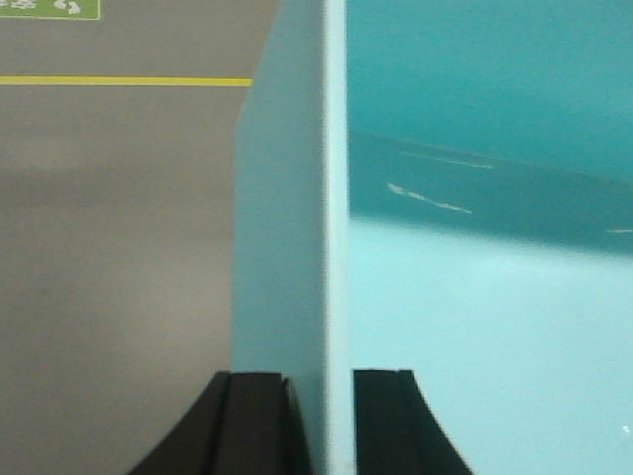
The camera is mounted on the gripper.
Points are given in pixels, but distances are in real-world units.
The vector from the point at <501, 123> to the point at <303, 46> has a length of 12.5 cm.
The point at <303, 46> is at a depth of 12.4 cm.
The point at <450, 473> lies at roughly 8.2 cm from the camera.
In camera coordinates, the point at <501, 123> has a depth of 22.7 cm.
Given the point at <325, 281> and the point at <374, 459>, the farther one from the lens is the point at <325, 281>.
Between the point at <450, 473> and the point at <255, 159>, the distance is 11.1 cm.
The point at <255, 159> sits 17.3 cm from the camera.
